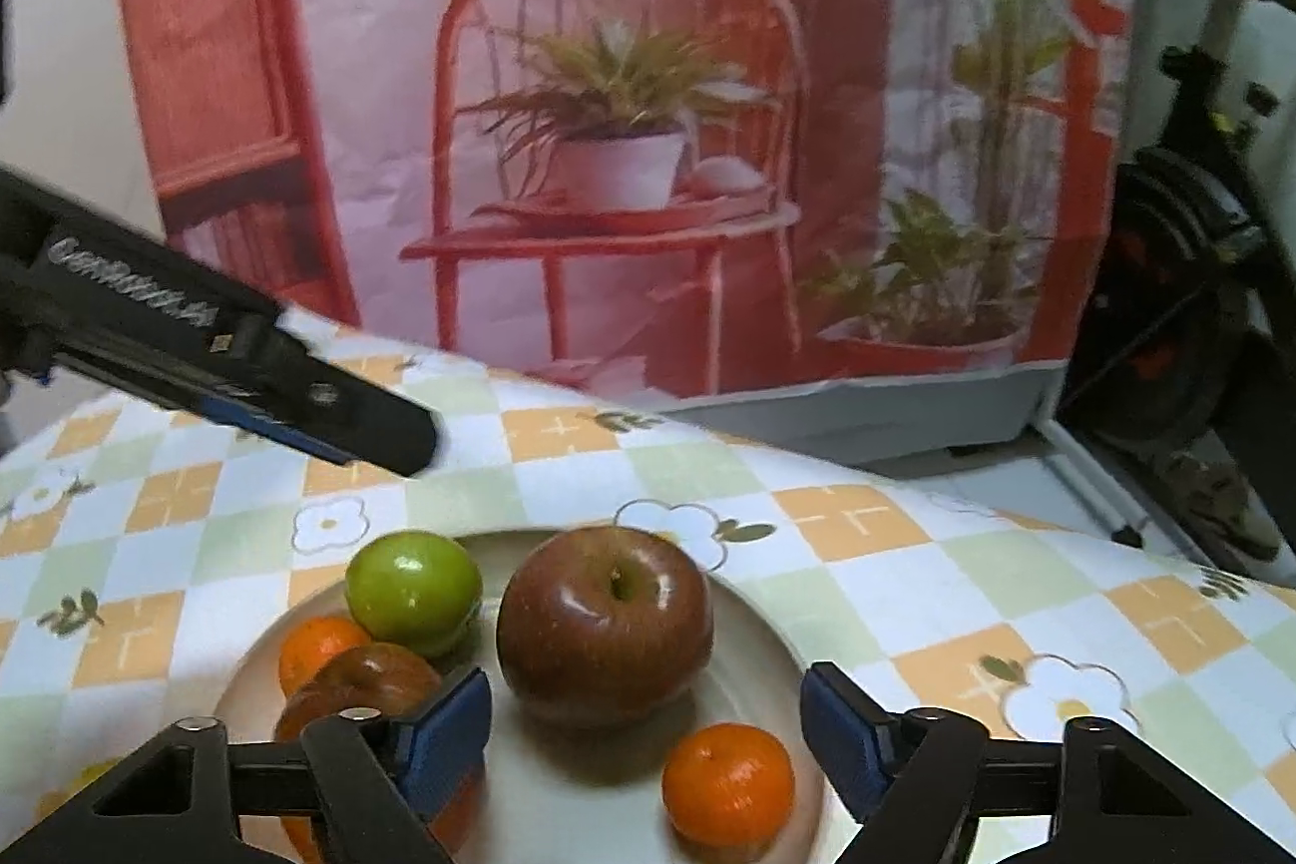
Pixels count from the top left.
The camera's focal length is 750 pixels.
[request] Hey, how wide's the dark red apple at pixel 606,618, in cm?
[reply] about 6.3cm
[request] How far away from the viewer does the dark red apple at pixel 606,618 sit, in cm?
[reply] about 20.5cm
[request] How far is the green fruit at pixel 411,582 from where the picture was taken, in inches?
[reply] about 9.1in
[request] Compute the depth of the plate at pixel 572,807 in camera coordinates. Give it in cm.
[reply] about 20.9cm
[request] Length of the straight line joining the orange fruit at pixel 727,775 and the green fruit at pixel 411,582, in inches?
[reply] about 4.6in
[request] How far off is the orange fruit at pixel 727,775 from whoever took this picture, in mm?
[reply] about 187mm
